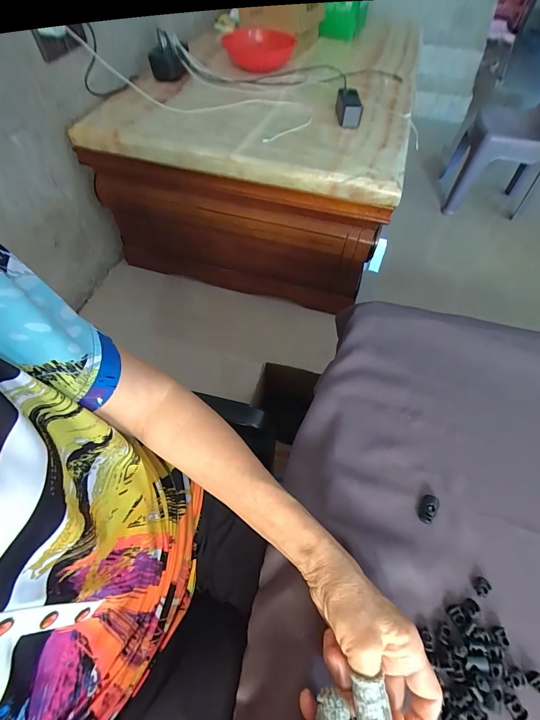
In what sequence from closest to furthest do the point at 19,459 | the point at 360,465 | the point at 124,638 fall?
1. the point at 19,459
2. the point at 124,638
3. the point at 360,465

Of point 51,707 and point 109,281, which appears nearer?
point 51,707

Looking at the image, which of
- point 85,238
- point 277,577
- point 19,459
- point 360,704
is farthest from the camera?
point 85,238

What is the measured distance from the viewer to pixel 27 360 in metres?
0.202

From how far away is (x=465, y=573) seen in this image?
30.9 centimetres

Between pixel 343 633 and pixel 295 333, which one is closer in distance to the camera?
pixel 343 633

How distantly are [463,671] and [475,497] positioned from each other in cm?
15.0

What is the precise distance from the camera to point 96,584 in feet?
0.811

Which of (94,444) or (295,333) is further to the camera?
(295,333)

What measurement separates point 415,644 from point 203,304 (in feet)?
4.255

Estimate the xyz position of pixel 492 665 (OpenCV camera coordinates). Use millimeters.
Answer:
(187, 256, 271)

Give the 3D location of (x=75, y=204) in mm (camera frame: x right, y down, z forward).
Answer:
(-648, -516, 1074)

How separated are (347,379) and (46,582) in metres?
0.344

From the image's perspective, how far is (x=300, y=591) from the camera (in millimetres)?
294

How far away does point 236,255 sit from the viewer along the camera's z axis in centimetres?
114.1

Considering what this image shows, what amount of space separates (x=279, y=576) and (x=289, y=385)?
1.725 ft

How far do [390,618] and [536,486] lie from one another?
24.3 centimetres

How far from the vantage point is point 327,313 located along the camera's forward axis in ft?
3.946

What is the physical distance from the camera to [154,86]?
121.6cm

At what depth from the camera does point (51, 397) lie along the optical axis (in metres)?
0.211

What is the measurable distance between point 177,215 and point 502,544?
1106mm

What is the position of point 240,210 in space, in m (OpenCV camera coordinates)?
(-0.087, -0.445, 0.962)

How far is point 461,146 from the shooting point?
1662 mm
